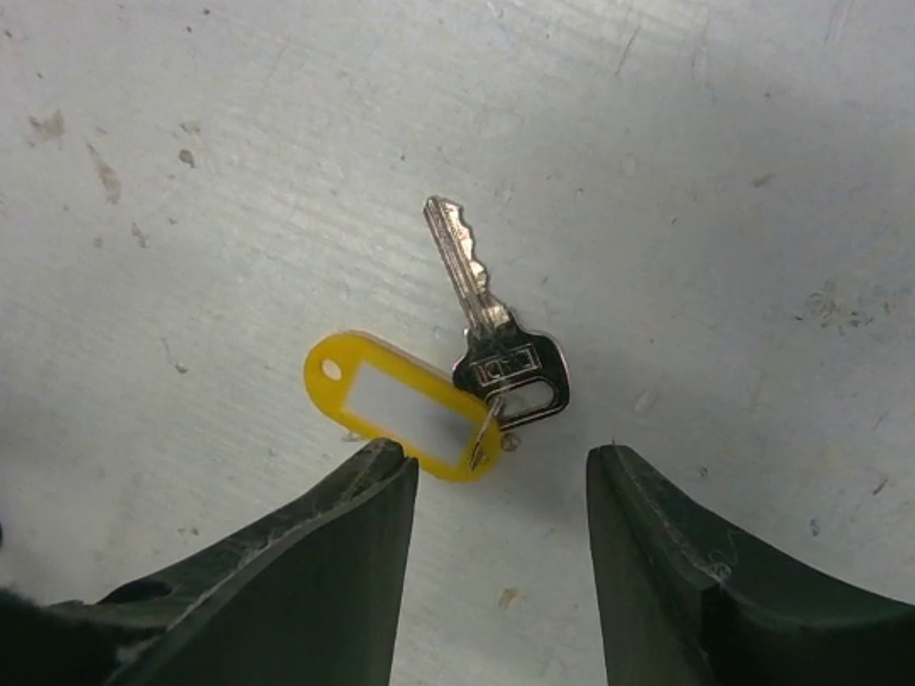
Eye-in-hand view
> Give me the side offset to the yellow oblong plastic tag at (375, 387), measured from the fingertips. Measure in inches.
left by 1.1in
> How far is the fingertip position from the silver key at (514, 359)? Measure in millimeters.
22mm
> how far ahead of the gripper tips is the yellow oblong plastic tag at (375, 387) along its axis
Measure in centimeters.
2.2cm
